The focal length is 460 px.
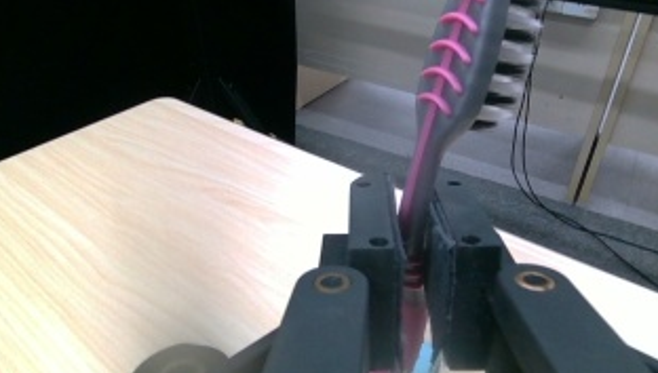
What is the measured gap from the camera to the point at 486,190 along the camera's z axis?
1579 millimetres

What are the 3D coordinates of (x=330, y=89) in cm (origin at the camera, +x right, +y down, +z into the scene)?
(0.9, -46.8, 221.6)

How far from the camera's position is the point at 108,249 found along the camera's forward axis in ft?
1.349

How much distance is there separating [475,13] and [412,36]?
1493 millimetres

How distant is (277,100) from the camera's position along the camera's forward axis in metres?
1.536

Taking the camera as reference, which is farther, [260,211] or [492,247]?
[260,211]

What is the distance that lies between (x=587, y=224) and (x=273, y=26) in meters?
1.157

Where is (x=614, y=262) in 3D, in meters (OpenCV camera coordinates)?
(0.836, 0.223, 1.277)

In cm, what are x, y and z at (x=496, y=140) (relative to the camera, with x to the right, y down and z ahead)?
(60.5, -16.7, 161.1)

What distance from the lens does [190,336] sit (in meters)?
0.332

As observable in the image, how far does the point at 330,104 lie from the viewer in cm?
211.6

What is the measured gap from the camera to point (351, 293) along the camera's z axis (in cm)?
6.8

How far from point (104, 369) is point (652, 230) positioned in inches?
61.57

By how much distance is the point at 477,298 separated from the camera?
0.077 m

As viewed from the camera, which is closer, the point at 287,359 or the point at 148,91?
the point at 287,359

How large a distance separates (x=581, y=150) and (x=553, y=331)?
1.493 meters

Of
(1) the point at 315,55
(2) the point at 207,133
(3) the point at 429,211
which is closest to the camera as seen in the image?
(3) the point at 429,211

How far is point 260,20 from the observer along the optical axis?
139.1 centimetres

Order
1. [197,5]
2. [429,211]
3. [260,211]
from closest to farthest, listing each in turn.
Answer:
[429,211] → [260,211] → [197,5]

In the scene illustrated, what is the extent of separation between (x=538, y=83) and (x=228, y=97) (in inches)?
40.53

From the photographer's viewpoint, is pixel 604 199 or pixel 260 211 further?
pixel 604 199

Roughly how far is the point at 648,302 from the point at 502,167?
1357 millimetres

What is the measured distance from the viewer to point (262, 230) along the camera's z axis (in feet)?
1.387
